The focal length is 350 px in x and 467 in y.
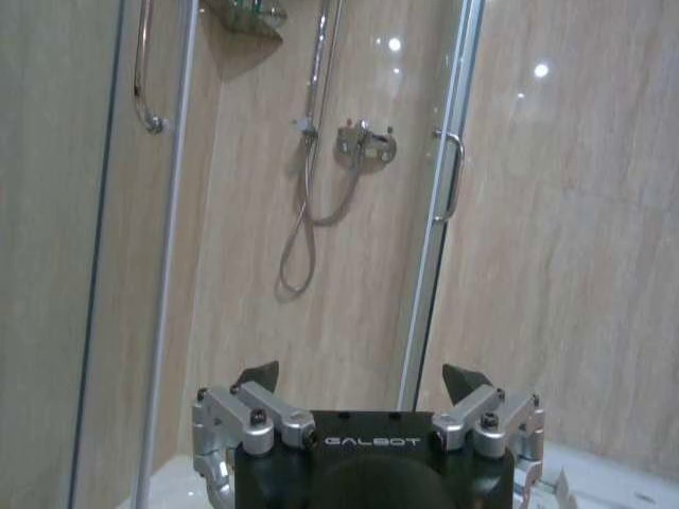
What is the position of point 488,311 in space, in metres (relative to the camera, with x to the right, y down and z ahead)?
(0.483, 0.139, 1.184)

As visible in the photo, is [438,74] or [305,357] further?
[305,357]

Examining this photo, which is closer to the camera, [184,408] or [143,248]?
[143,248]

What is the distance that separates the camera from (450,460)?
0.142 meters

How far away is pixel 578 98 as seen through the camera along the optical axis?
3.722 feet

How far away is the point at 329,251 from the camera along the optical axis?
4.122ft

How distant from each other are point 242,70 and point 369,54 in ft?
1.537

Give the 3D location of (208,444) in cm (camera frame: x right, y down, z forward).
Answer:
(-6.8, 7.0, 17.2)

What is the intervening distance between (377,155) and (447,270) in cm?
38.6

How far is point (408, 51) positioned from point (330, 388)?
3.060 feet

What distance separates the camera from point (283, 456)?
0.145m

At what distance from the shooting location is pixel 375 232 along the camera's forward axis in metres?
1.235

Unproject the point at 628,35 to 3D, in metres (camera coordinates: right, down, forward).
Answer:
(0.889, -0.521, 1.108)

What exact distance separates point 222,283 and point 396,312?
647mm

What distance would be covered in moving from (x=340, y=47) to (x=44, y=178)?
90.8 cm

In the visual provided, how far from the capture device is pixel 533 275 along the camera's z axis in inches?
45.80

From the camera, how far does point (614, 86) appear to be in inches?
44.01

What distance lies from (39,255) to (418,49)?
114.6cm

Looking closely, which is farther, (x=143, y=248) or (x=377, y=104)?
(x=377, y=104)

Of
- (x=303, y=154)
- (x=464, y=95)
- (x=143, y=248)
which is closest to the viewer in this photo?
(x=464, y=95)

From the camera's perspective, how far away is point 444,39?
1.157 meters

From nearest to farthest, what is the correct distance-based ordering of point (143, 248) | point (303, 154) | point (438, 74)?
point (143, 248) < point (438, 74) < point (303, 154)

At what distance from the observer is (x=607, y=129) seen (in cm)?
112.5
